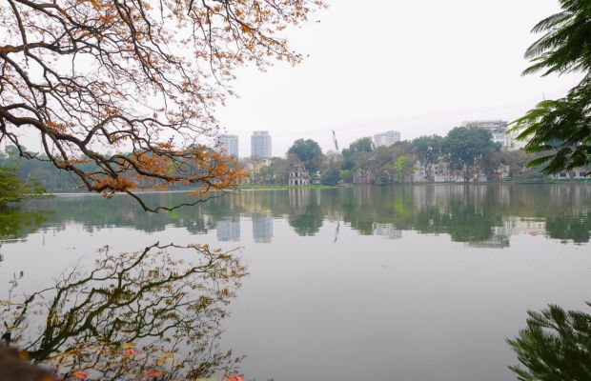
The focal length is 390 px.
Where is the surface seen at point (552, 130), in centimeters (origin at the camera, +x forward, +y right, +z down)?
(413, 274, -65)

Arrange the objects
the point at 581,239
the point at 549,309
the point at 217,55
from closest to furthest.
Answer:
the point at 549,309 < the point at 217,55 < the point at 581,239

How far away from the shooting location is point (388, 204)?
99.3ft

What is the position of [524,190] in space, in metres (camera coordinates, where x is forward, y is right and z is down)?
(51.09, 30.29, -0.06)

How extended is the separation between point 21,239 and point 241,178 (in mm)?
9781

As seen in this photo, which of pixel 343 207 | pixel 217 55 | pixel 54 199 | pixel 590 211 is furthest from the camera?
pixel 54 199

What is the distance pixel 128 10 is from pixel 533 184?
83195 millimetres

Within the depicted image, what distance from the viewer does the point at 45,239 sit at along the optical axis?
14.1 meters

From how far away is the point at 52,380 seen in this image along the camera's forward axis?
1004 mm

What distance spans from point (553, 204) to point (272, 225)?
65.5ft

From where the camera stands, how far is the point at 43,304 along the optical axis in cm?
673

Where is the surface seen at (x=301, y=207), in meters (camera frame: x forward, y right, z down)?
(29.78, 0.48, 1.28)

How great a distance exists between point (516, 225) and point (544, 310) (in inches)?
435

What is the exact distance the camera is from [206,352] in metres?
4.89

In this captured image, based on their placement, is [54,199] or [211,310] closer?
[211,310]

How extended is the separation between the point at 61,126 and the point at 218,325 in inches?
255

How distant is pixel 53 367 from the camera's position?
439 centimetres

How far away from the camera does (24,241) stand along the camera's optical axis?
44.1 feet

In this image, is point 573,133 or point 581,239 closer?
point 573,133

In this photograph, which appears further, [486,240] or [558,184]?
[558,184]

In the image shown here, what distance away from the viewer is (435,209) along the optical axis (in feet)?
81.7

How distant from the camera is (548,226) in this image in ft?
50.3

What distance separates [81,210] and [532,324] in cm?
3116
